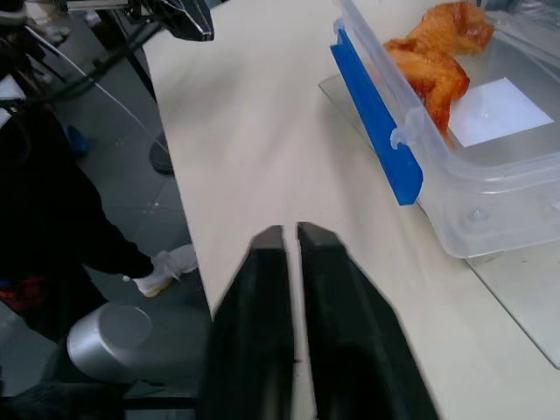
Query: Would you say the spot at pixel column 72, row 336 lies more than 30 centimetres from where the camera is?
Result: yes
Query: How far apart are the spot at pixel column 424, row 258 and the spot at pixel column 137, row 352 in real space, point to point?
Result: roughly 32.0 centimetres
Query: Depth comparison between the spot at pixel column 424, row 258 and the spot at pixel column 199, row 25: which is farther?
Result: the spot at pixel column 199, row 25
